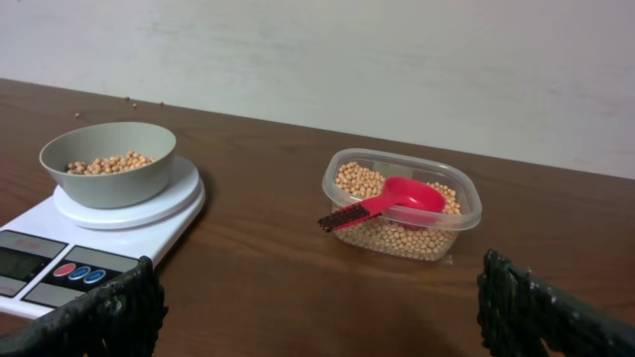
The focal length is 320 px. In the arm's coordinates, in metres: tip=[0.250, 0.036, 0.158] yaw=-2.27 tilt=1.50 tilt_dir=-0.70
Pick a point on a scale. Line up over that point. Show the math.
Scale: at (71, 244)
Going straight down, the gripper lands: below the picture
Offset right in the picture ≈ -0.216 m
Offset up in the picture ≈ 0.158 m
Picture right, in the arm's axes = (cos(yaw), sin(yaw)) = (cos(-2.27), sin(-2.27)) = (-0.644, -0.765)
Picture up, in the arm's axes = (-sin(yaw), cos(yaw)) = (0.765, -0.644)
Move = offset right × picture right + offset up × picture up = -0.216 × (-0.644, -0.765) + 0.158 × (0.765, -0.644) = (0.260, 0.063) m
New position = tip + move = (0.250, 0.036) + (0.260, 0.063) = (0.510, 0.099) m
Distance to move = √(0.260² + 0.063²) = 0.268 m
Lined up before moving (within 0.02 m)? 0.268 ≥ 0.02, so no
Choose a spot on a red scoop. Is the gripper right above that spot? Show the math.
Red scoop: at (407, 192)
Going straight down, the gripper lands: below the picture
Offset right in the picture ≈ 0.102 m
Offset up in the picture ≈ 0.225 m
Picture right, in the arm's axes = (cos(yaw), sin(yaw)) = (cos(-2.27), sin(-2.27)) = (-0.644, -0.765)
Picture up, in the arm's axes = (-sin(yaw), cos(yaw)) = (0.765, -0.644)
Move = offset right × picture right + offset up × picture up = 0.102 × (-0.644, -0.765) + 0.225 × (0.765, -0.644) = (0.106, -0.223) m
New position = tip + move = (0.250, 0.036) + (0.106, -0.223) = (0.356, -0.187) m
Distance to move = √(0.106² + (-0.223)²) = 0.247 m
Lined up (within 0.02 m)? 0.247 ≥ 0.02, so no
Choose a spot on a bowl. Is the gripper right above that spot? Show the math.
Bowl: at (104, 140)
Going straight down, the gripper lands: below the picture
Offset right in the picture ≈ -0.235 m
Offset up in the picture ≈ 0.267 m
Picture right, in the arm's axes = (cos(yaw), sin(yaw)) = (cos(-2.27), sin(-2.27)) = (-0.644, -0.765)
Picture up, in the arm's axes = (-sin(yaw), cos(yaw)) = (0.765, -0.644)
Move = offset right × picture right + offset up × picture up = -0.235 × (-0.644, -0.765) + 0.267 × (0.765, -0.644) = (0.356, 0.008) m
New position = tip + move = (0.250, 0.036) + (0.356, 0.008) = (0.606, 0.044) m
Distance to move = √(0.356² + 0.008²) = 0.356 m
Lined up (within 0.02 m)? 0.356 ≥ 0.02, so no
